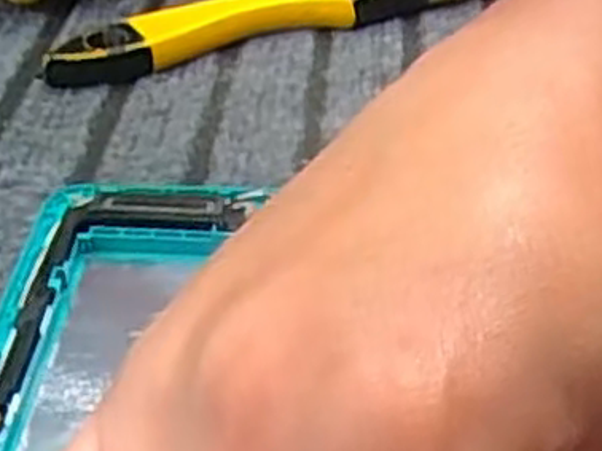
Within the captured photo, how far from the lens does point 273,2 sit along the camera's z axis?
41.1 cm

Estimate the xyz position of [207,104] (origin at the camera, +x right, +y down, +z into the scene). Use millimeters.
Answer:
(-33, -43, 376)

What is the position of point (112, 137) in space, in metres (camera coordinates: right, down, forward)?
(-0.063, -0.029, 0.360)

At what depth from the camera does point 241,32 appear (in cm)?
40.5

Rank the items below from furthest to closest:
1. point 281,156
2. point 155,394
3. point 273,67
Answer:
point 273,67
point 281,156
point 155,394

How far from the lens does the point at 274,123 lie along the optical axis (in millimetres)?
366

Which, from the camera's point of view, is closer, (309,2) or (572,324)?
(572,324)

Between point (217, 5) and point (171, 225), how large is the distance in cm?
13.0

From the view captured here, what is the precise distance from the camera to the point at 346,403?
0.137 meters

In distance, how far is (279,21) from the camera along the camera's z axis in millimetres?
413

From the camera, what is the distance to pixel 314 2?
41.3 centimetres

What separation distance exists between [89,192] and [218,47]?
0.345 feet

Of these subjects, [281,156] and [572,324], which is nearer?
[572,324]

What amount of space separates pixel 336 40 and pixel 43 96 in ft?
0.370

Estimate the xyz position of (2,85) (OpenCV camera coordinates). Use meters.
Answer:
(-0.106, -0.050, 0.387)

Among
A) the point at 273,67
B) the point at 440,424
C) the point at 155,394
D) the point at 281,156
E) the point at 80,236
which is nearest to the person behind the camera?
the point at 440,424

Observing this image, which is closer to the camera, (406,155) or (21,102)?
(406,155)

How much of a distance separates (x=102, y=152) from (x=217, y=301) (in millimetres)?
197

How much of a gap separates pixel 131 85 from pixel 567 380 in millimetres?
270

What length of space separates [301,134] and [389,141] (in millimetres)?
170

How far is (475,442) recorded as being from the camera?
0.439ft

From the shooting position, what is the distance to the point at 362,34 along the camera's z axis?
414mm

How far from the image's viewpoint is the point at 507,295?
0.487 ft
